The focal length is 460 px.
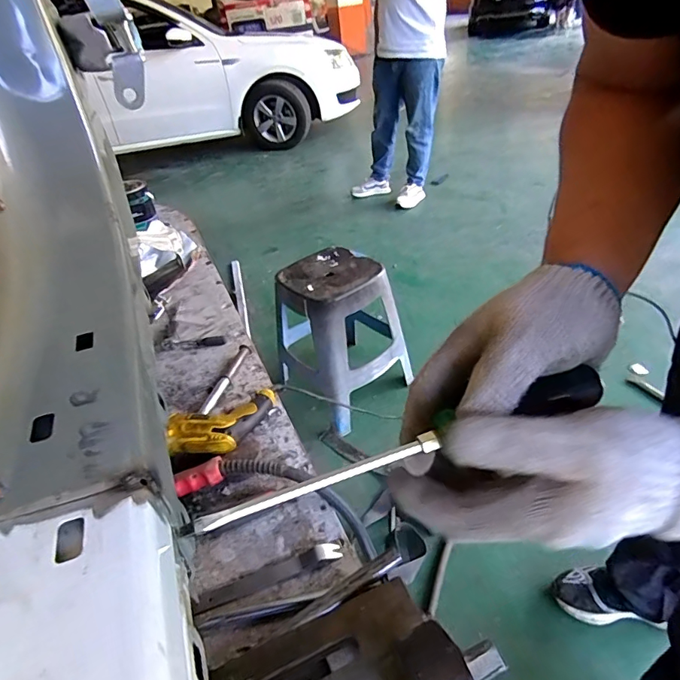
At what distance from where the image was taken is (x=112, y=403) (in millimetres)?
254

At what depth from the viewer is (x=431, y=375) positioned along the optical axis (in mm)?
291

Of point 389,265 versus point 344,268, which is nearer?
point 344,268

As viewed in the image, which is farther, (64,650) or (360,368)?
(360,368)

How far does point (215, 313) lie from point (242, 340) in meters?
0.153

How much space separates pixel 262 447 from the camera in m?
0.799

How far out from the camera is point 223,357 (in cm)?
102.0

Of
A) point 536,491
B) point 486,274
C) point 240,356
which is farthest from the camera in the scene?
point 486,274

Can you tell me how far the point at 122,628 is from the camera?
0.157m

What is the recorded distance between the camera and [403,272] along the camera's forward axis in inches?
88.25

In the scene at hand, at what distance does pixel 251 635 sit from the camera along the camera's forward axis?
0.569 m

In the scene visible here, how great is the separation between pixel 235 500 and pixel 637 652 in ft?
2.795

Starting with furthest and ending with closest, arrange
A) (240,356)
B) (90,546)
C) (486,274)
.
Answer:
(486,274) → (240,356) → (90,546)

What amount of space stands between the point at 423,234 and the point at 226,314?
1.635 m

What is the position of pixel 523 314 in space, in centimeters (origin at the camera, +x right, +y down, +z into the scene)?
(10.7, -1.5, 26.8)

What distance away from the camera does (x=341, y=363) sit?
4.451 ft

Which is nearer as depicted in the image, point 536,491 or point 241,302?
point 536,491

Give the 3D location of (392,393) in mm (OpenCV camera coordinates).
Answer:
(183, 186, 1615)

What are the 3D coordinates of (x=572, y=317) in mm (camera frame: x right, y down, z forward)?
(135, -13, 268)

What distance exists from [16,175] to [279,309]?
3.948ft

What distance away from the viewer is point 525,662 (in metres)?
0.938

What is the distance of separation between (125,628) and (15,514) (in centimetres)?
7.8

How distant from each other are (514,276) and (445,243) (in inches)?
15.38
